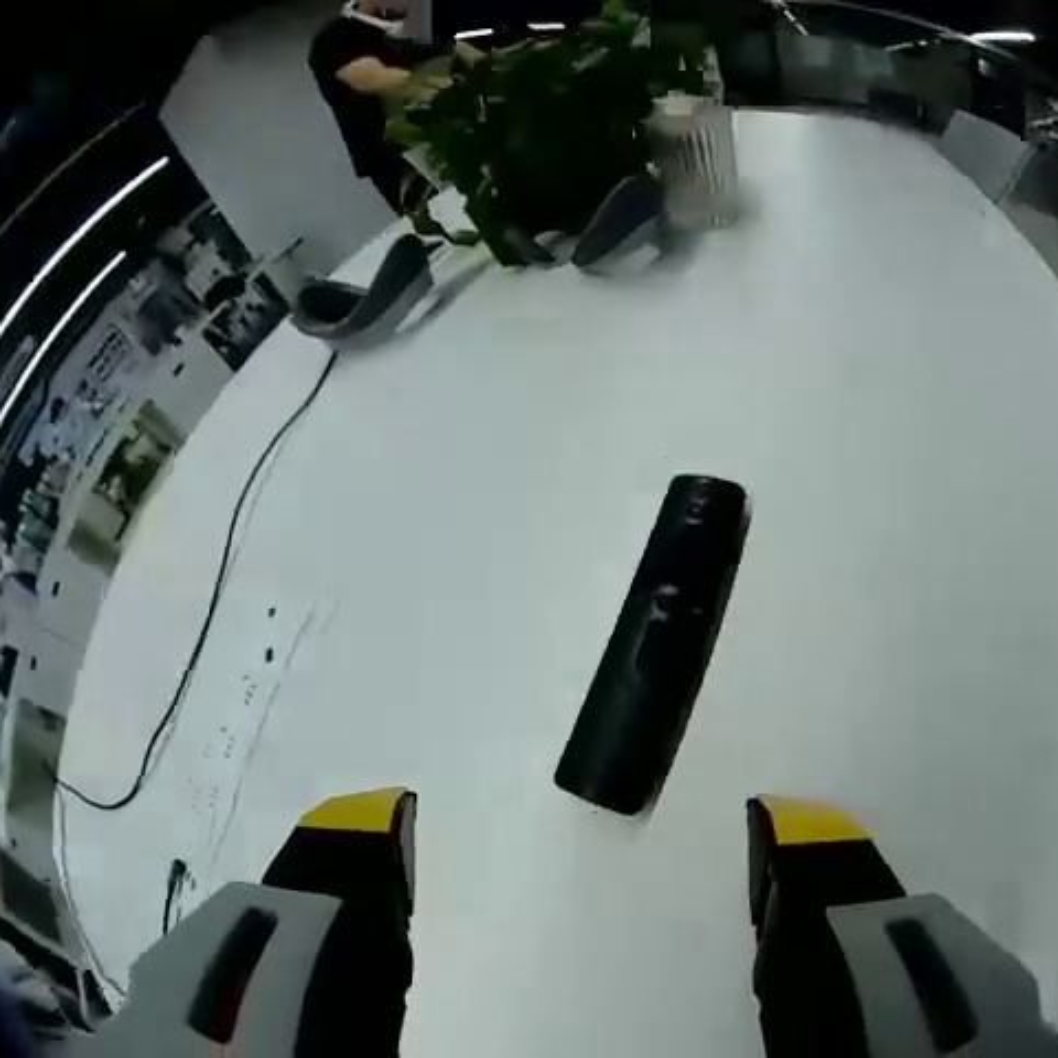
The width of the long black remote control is 4.4 centimeters.
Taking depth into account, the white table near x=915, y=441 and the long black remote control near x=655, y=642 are 19.7 centimeters apart.
